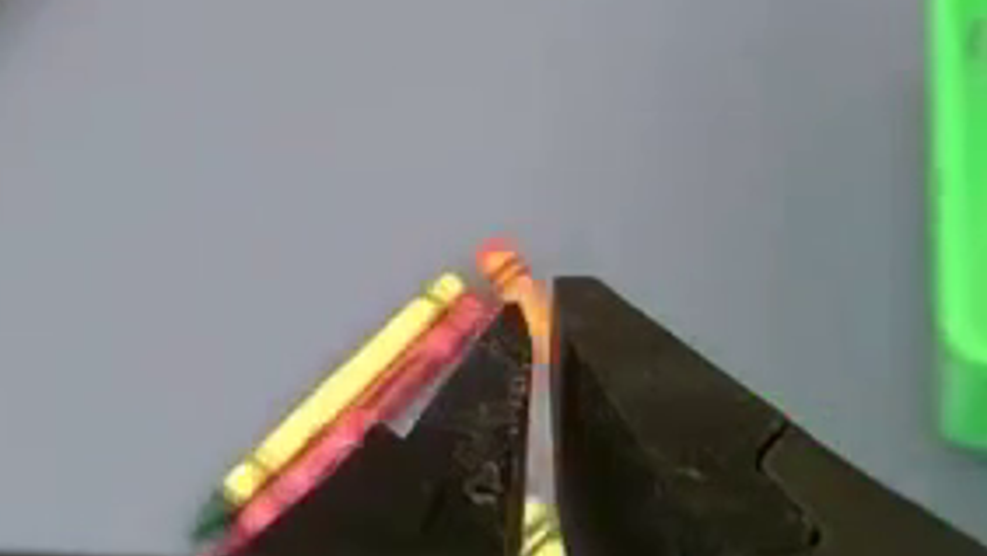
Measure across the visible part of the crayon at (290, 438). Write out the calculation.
True size ≈ 8.8 cm
Opposite edges: (196, 526), (459, 280)
Size in pixels = √((459 − 196)² + (526 − 280)²) = 360 px
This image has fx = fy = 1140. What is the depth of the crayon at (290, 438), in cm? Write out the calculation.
Distance = focal length × true size ÷ size in pixels = 1140 × 8.8 ÷ 360 = 27.9 cm
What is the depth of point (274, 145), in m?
0.345
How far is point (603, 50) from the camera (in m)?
0.357
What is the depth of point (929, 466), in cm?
25.2
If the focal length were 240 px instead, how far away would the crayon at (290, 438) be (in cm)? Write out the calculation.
Distance = focal length × true size ÷ size in pixels = 240 × 8.8 ÷ 360 = 5.9 cm
